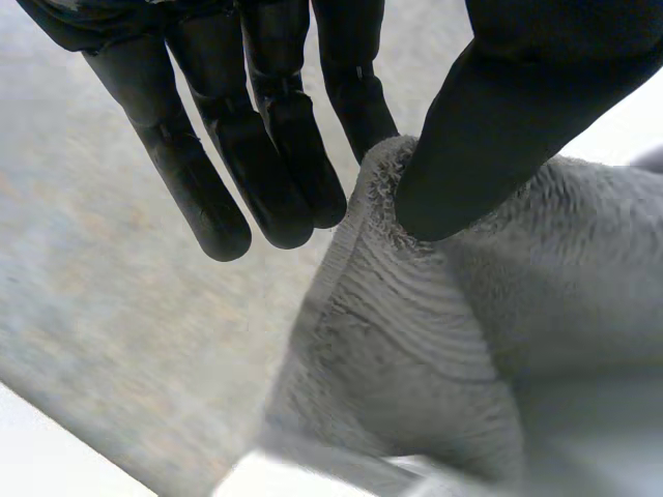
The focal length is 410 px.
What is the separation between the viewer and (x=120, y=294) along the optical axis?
0.655 meters

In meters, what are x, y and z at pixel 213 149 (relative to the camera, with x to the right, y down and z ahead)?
(-0.198, -0.171, 0.677)

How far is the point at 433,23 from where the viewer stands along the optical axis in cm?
75.7

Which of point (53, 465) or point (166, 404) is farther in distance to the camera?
point (166, 404)

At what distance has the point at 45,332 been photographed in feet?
2.076

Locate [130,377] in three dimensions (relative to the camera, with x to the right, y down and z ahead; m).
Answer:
(-0.332, 0.206, 0.661)

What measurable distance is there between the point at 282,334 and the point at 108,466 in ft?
1.099

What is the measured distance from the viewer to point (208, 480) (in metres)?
0.693

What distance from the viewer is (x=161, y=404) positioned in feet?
2.208

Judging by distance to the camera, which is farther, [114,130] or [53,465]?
[114,130]

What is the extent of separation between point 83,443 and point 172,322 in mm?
226

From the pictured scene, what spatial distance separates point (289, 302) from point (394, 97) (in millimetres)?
419

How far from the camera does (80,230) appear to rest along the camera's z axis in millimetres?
639

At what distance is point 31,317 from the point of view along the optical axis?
0.628 meters

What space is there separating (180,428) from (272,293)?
0.273 meters

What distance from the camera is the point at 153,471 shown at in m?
0.673

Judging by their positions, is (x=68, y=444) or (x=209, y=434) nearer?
(x=68, y=444)

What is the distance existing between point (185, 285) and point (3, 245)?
27.4 centimetres

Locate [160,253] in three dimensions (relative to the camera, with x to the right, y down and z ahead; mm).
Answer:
(-283, 2, 666)

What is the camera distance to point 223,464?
2.290 feet

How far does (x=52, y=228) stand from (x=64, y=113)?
181 millimetres
